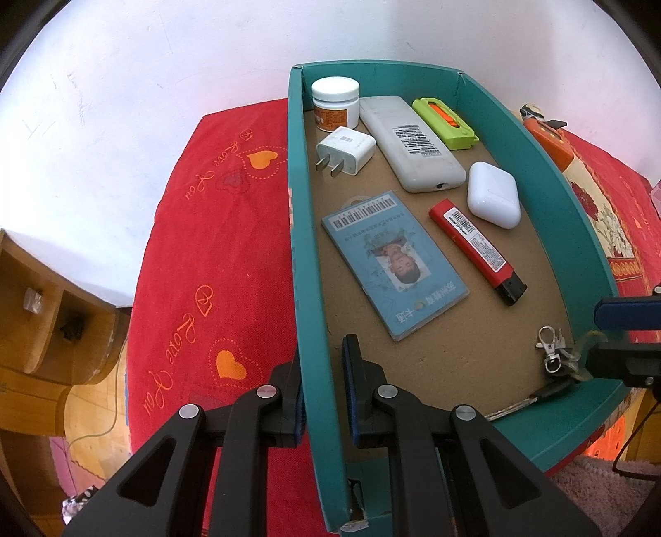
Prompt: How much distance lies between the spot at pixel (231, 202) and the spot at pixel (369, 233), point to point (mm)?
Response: 111

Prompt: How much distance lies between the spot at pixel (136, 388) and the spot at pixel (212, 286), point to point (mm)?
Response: 95

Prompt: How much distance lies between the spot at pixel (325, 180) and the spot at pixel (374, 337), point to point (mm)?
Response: 120

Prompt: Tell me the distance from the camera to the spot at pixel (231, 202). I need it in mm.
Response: 179

